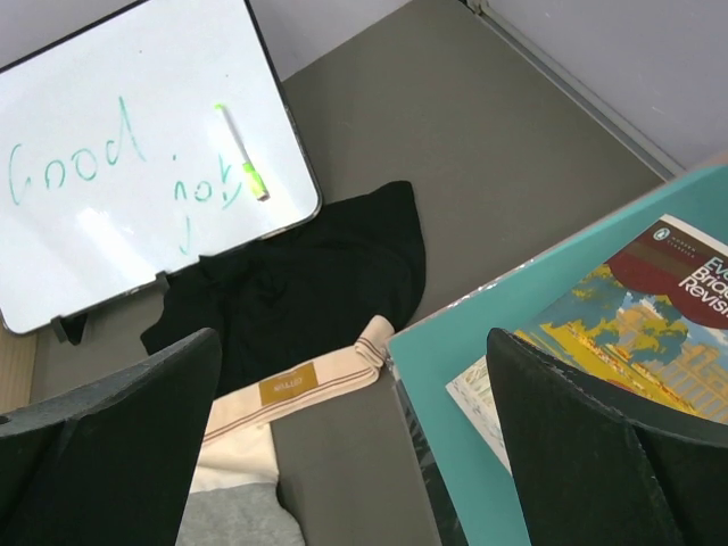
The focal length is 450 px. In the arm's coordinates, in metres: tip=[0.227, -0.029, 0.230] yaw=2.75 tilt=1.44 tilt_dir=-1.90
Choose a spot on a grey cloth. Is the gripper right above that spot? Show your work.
Grey cloth: at (243, 514)
Spot straight below the gripper: (467, 445)
Error right in the picture ≈ -0.194 m
Error up in the picture ≈ -0.037 m
Picture right, in the arm's axes = (cos(yaw), sin(yaw)) = (cos(2.75), sin(2.75)) = (-0.924, 0.382)
Picture up, in the arm's axes = (-sin(yaw), cos(yaw)) = (-0.382, -0.924)
Move = error right × picture right + error up × picture up = -0.194 × (-0.924, 0.382) + (-0.037) × (-0.382, -0.924) = (0.193, -0.040) m
Goal = tip + move = (0.227, -0.029) + (0.193, -0.040) = (0.420, -0.069) m
Length of the move = √(0.193² + (-0.040)²) = 0.197 m
Lined up (within 0.02 m)? 0.197 ≥ 0.02, so no
